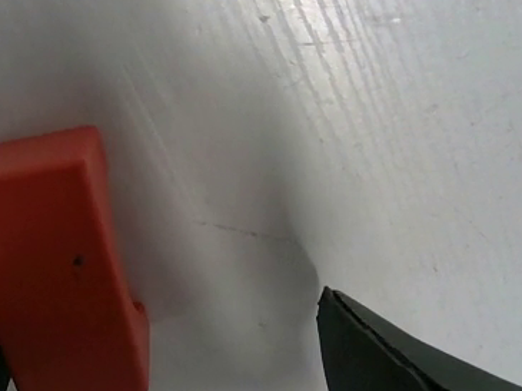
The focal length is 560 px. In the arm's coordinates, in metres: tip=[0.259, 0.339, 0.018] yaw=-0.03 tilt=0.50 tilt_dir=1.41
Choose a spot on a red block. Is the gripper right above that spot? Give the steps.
Red block: at (27, 209)
Going straight down, the gripper lands at: (167, 293)
Error right in the picture: about -0.028 m
Error up in the picture: about 0.035 m
Picture right, in the arm's axes = (cos(yaw), sin(yaw)) = (cos(-0.03), sin(-0.03)) = (1.000, -0.030)
Picture up, in the arm's axes = (-sin(yaw), cos(yaw)) = (0.030, 1.000)
Move = error right * picture right + error up * picture up = -0.028 * (1.000, -0.030) + 0.035 * (0.030, 1.000) = (-0.027, 0.036) m
Goal = tip + move = (0.259, 0.339) + (-0.027, 0.036) = (0.232, 0.375) m
Distance to move = sqrt((-0.027)^2 + 0.036^2) = 0.045 m
Lined up (within 0.02 m)? 0.045 >= 0.02, so no
